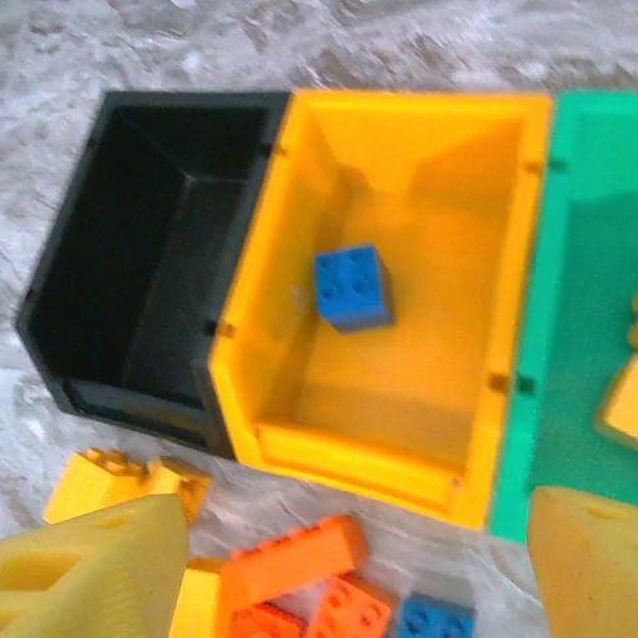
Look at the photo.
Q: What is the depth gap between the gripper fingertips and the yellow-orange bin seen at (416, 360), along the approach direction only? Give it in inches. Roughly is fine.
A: 7 inches
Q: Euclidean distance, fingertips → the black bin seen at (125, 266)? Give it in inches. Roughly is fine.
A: 11 inches
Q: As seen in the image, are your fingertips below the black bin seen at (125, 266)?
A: Yes
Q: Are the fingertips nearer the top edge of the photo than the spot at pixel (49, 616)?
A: Yes
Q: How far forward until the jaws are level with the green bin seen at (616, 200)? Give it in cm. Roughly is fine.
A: 19 centimeters
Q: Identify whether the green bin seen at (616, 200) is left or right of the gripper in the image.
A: Right
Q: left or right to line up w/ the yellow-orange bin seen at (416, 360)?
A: Right
